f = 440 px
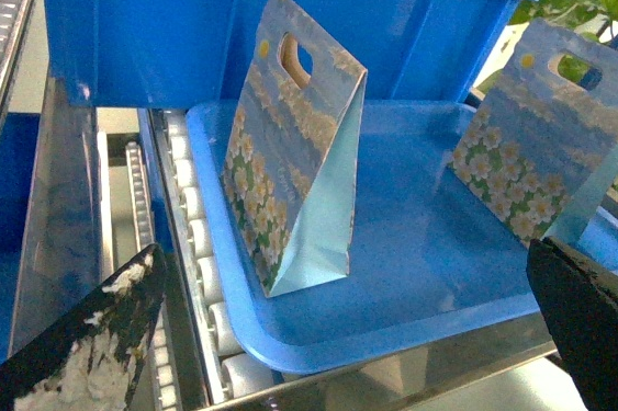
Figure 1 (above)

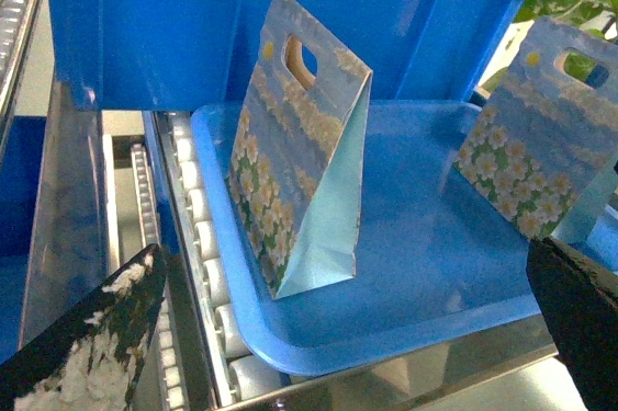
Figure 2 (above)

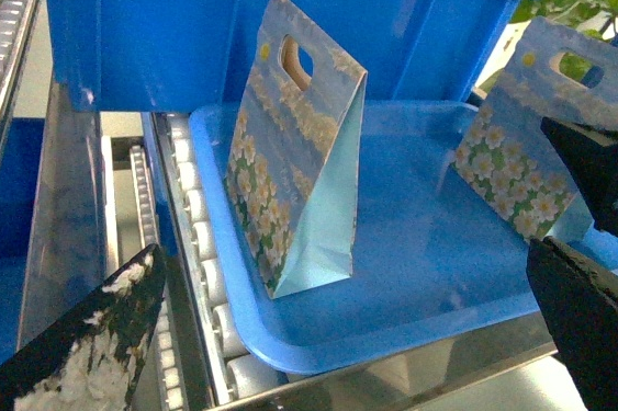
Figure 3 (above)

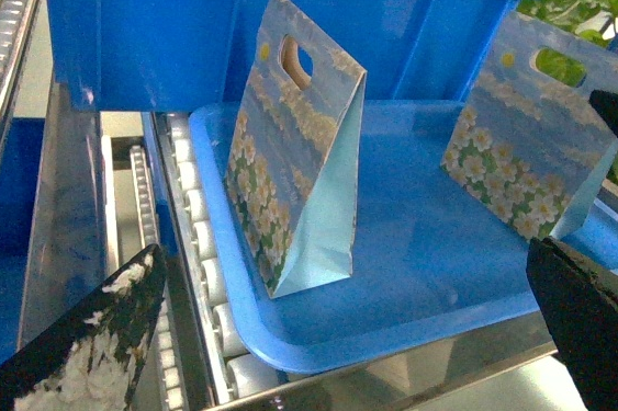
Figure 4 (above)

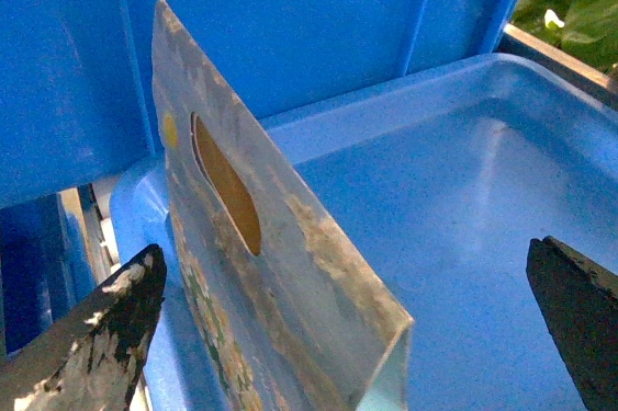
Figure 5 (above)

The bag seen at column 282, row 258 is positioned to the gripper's left.
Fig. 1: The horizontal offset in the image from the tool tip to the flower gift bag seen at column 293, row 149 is 1.9 cm to the left.
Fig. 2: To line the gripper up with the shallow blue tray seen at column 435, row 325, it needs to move 5.8 cm to the right.
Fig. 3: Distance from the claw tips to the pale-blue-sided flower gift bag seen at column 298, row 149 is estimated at 14.8 cm.
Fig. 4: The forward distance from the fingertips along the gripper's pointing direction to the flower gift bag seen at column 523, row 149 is 23.7 cm.
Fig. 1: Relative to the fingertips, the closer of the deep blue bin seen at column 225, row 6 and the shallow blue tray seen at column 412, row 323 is the shallow blue tray.
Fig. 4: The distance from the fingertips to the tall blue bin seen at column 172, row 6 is 30.3 cm.
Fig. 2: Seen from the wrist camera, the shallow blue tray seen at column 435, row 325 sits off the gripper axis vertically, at 13.1 cm down.
